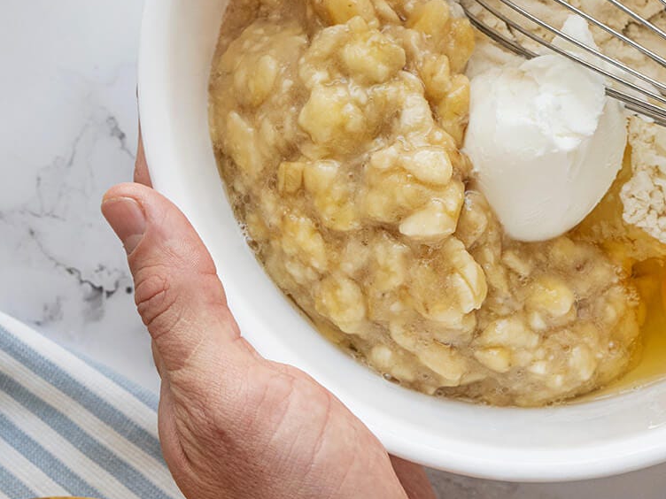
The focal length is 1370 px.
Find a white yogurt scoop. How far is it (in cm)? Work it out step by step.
Pixel: (544, 141)
Endpoints: (534, 241), (569, 17)
Apparent size = √((569 − 534)² + (241 − 17)²) = 227 px
Real size ≈ 6.5 cm
Depth = focal length × real size / apparent size = 1370 × 6.5 / 227 = 39.2 cm
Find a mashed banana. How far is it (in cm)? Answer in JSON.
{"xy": [396, 188], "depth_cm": 36.9}
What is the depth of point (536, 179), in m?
0.387
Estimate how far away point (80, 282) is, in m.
0.444
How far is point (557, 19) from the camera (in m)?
0.408
